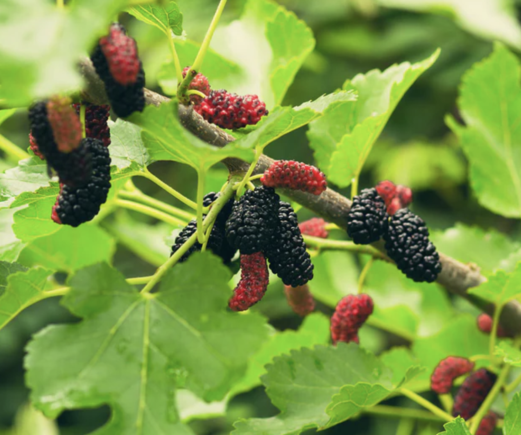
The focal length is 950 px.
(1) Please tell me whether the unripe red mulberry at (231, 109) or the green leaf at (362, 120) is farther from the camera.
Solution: green leaf
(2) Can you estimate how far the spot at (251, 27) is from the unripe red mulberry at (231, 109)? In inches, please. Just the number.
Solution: 5.4
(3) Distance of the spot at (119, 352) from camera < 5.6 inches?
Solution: No
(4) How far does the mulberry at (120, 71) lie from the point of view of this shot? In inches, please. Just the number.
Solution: 9.6
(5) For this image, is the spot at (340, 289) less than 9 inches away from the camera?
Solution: No
